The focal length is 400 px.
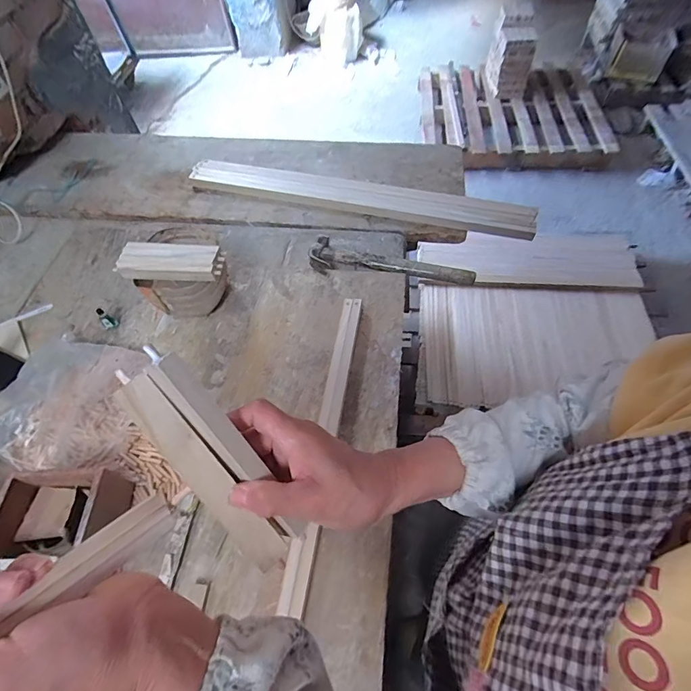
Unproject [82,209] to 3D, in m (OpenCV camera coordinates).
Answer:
(-0.642, -0.331, 0.981)

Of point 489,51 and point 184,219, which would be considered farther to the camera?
point 489,51

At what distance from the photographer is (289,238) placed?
923 millimetres

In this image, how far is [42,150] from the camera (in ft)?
3.563

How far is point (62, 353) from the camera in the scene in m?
0.729

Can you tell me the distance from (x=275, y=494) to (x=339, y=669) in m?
0.354

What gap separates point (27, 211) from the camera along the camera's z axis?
98.5 cm

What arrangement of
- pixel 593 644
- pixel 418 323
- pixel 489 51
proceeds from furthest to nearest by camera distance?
pixel 489 51 → pixel 418 323 → pixel 593 644

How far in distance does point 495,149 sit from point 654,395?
230.9 cm

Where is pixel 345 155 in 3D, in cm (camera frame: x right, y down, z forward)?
(0.1, -50.5, 106.6)

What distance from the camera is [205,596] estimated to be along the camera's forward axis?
532mm

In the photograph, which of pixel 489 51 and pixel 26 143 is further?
pixel 489 51

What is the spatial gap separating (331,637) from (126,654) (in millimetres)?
377

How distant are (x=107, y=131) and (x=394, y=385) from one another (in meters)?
1.278

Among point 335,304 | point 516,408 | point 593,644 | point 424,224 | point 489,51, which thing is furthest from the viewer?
point 489,51

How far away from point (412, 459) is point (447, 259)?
4.789 ft

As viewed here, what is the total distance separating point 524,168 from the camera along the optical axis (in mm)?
2266

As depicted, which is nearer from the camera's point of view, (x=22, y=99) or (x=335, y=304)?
(x=335, y=304)

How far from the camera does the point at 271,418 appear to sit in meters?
0.305

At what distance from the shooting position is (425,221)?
92.5 cm

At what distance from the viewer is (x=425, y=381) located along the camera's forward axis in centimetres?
139.7

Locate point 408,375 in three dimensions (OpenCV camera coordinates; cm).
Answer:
(23.2, 11.1, 148.7)

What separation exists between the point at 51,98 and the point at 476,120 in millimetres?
2005
